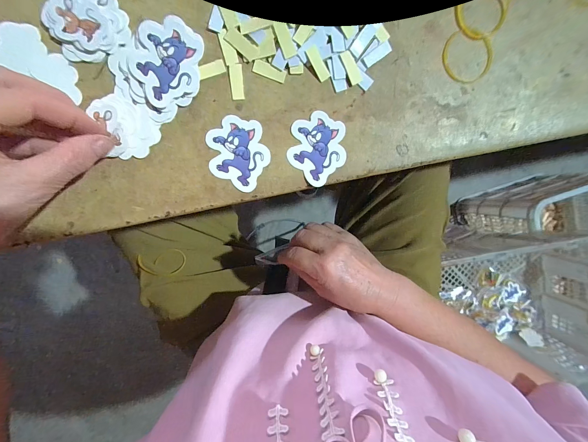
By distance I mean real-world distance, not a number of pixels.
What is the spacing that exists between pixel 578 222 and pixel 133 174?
3.912ft

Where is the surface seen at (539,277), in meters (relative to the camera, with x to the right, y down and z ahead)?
(0.662, 0.153, 0.700)

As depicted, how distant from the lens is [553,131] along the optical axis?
25.4 centimetres

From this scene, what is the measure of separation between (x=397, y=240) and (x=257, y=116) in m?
0.277

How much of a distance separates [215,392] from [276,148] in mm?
216

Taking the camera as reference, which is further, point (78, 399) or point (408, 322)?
point (78, 399)

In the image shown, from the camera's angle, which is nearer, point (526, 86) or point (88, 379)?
point (526, 86)

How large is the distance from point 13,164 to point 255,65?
0.593 ft

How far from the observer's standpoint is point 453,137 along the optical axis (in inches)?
9.74

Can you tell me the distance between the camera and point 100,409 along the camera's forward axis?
95.7 centimetres

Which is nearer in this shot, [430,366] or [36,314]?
[430,366]

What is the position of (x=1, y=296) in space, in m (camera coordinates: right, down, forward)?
(-0.963, 0.249, 0.856)

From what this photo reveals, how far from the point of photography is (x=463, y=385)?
20.5cm

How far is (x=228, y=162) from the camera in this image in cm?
23.1

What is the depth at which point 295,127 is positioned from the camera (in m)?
0.233

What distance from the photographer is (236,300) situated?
0.336 metres

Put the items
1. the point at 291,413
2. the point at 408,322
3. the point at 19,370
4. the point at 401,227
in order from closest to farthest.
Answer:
1. the point at 291,413
2. the point at 408,322
3. the point at 401,227
4. the point at 19,370

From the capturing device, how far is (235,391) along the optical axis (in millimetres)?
227

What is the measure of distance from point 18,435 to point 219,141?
4.350 ft

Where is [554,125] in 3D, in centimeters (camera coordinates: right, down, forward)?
(25.1, -9.2, 25.1)

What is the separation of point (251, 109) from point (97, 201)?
0.501ft

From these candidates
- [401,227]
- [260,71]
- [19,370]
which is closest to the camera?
[260,71]

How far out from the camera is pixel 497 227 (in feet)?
2.809
